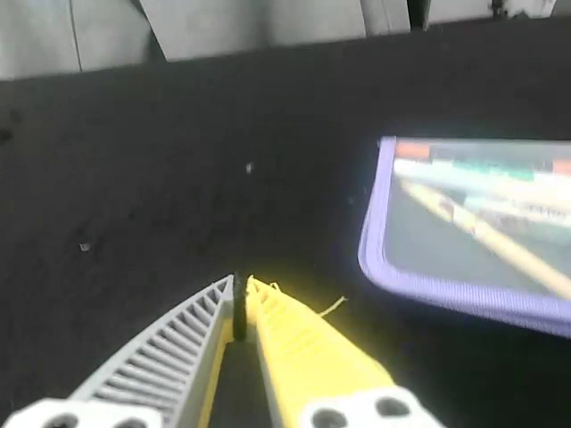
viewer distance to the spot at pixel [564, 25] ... 37.0 cm
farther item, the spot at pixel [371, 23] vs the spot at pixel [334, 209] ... the spot at pixel [371, 23]
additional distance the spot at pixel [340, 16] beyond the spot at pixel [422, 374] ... 36.0 cm
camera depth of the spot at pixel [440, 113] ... 32.4 cm
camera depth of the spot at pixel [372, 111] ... 33.9 cm
